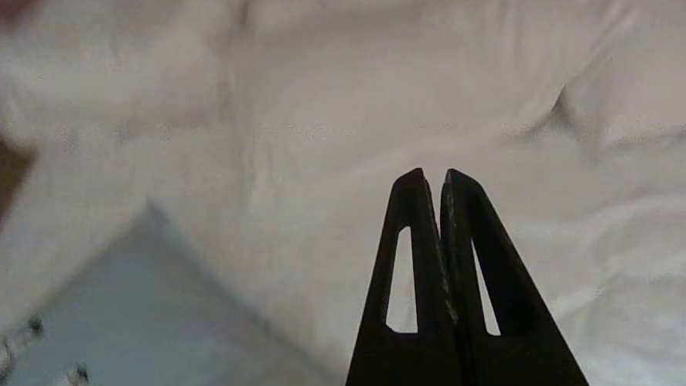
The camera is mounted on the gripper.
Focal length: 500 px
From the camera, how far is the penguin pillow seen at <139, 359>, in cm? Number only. 53.9
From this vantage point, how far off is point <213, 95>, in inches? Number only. 42.5
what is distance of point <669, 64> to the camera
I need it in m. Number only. 0.830
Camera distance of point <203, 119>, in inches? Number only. 44.0
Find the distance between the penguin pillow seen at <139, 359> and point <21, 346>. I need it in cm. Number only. 16.0
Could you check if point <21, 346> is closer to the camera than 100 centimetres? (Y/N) Y
